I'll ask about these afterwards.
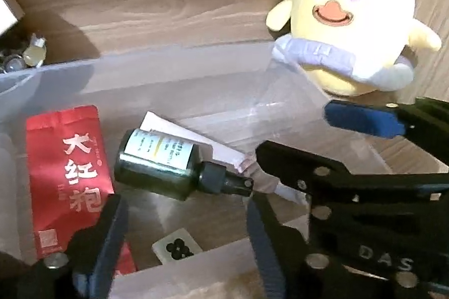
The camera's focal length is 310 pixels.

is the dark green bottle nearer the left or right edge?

Left

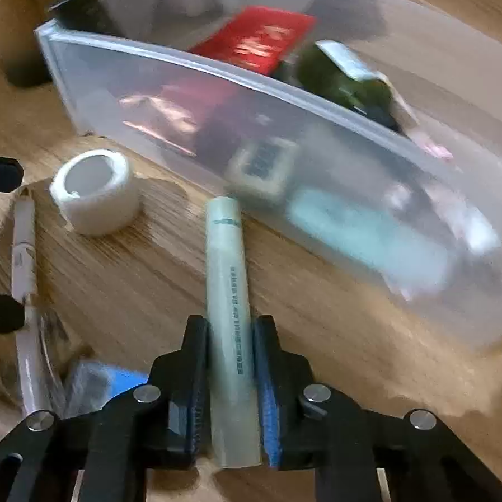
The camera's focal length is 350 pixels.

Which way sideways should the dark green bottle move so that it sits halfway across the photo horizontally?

Left

